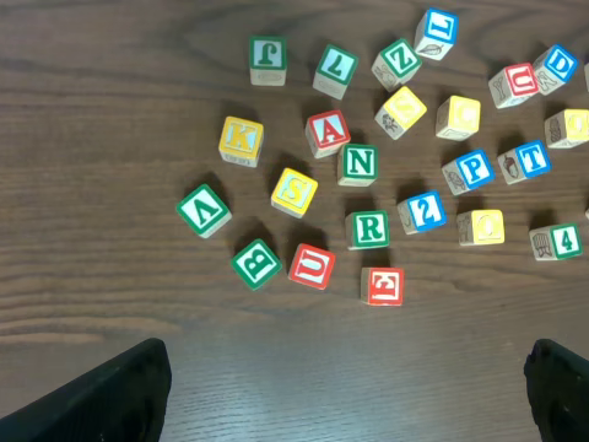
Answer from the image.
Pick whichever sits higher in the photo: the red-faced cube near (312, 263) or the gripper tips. the red-faced cube near (312, 263)
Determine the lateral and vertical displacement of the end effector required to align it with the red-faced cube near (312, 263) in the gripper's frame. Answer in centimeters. left 2.5 cm, then down 9.8 cm
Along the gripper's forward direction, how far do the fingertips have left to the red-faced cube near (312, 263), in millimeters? roughly 201 mm
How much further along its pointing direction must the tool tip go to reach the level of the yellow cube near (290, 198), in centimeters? roughly 22.7 cm
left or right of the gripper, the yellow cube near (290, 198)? left
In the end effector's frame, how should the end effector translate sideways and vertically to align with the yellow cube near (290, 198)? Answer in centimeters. left 4.3 cm, then down 5.3 cm
